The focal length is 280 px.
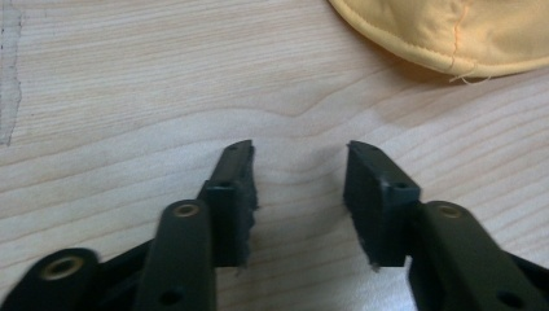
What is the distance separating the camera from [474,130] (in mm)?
119

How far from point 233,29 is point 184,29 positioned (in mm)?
24

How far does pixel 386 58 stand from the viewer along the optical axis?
0.13 meters

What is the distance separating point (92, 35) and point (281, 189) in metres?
0.12

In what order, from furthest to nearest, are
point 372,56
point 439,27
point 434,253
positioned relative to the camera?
point 372,56, point 439,27, point 434,253

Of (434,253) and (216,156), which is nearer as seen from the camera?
(434,253)

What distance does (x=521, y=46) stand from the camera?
0.11 meters

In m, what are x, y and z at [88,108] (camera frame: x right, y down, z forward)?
(-0.080, -0.020, 0.120)

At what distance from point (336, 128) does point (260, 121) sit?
32 mm

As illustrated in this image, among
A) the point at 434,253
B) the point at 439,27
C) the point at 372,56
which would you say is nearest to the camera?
the point at 434,253

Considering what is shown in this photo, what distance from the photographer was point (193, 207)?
71 mm

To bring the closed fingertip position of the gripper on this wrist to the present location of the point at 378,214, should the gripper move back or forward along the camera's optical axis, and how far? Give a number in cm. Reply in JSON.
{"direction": "back", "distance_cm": 4.1}

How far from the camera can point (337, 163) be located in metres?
0.11

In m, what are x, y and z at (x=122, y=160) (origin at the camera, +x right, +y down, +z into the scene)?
(-0.061, 0.002, 0.112)

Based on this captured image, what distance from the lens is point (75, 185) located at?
0.11m

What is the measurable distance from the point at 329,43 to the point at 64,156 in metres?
0.12

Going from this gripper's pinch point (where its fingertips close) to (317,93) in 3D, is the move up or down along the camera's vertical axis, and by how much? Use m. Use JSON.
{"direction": "up", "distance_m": 0.035}

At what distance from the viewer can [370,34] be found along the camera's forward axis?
0.12 metres

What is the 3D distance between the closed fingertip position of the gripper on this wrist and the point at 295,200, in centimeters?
1.1

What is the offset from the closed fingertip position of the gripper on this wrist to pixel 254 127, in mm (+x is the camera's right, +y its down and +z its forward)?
(-18, -19, 5)

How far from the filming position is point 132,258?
0.211 feet

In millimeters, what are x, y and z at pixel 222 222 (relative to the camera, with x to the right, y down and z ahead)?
(-14, 17, 73)

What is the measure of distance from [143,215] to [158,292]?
6.4cm

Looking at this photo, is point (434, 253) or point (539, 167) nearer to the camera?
point (434, 253)

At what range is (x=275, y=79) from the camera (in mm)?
126

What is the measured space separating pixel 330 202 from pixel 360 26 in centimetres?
7.9
